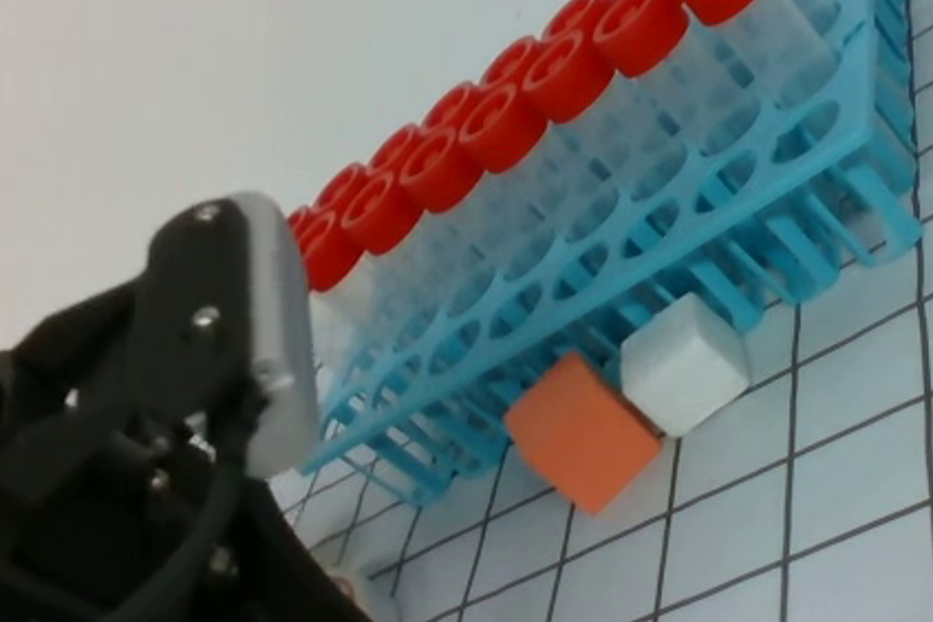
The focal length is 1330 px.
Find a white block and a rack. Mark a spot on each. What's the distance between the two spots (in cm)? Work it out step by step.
White block: pixel (684, 365), depth ≈ 42.5 cm
Rack: pixel (852, 210), depth ≈ 44.1 cm
Difference in the image plane ≈ 7.6 cm
Depth difference = 44.1 − 42.5 = 1.6 cm
Straight-line distance = √(difference in the image plane² + depth difference²) = √(7.6² + 1.6²) = 7.8 cm
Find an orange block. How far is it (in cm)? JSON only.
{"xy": [583, 429], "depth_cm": 43.2}
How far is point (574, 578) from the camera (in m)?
0.429
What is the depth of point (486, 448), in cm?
50.8
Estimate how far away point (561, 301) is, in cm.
46.4
